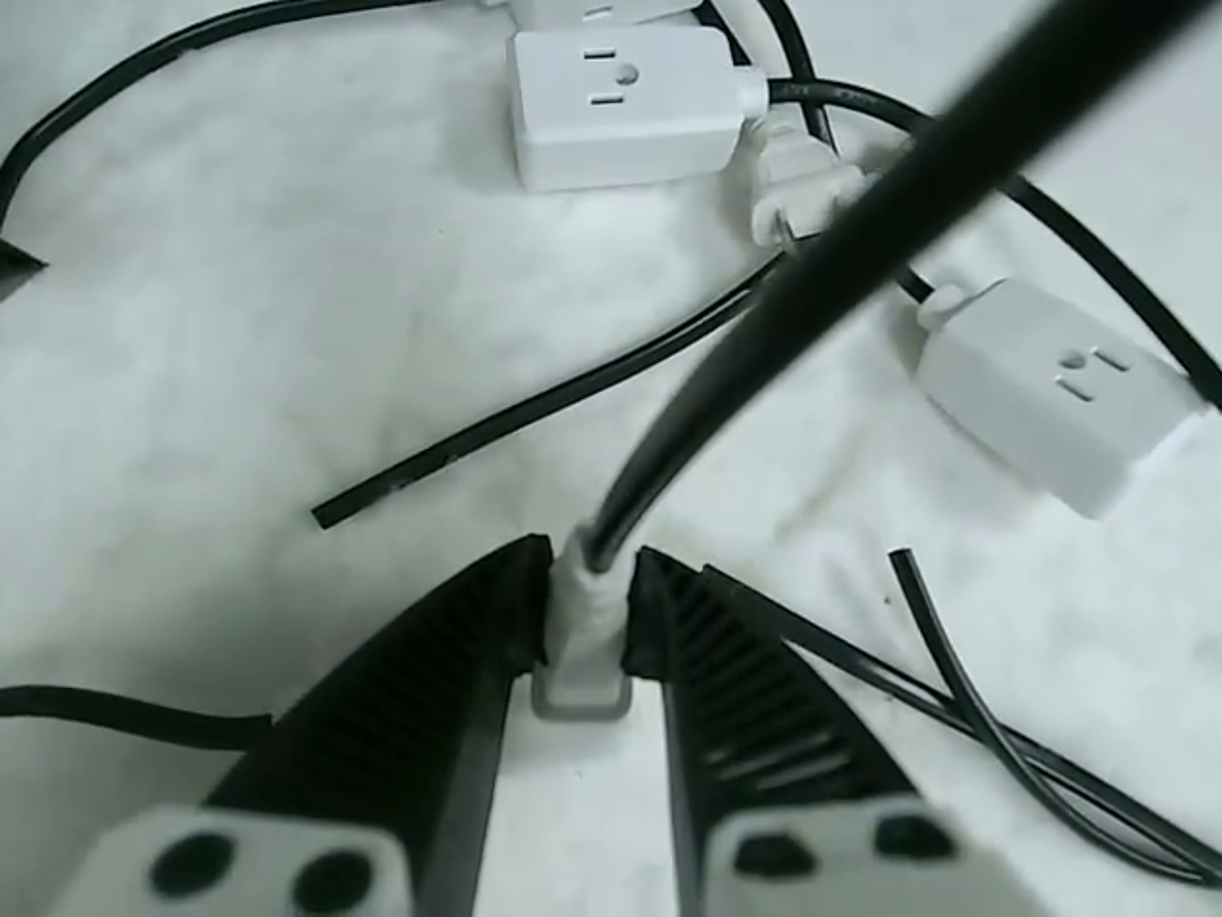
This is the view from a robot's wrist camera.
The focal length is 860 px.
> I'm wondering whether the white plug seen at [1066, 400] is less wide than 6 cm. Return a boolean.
True
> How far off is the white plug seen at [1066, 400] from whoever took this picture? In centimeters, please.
16.6 cm.
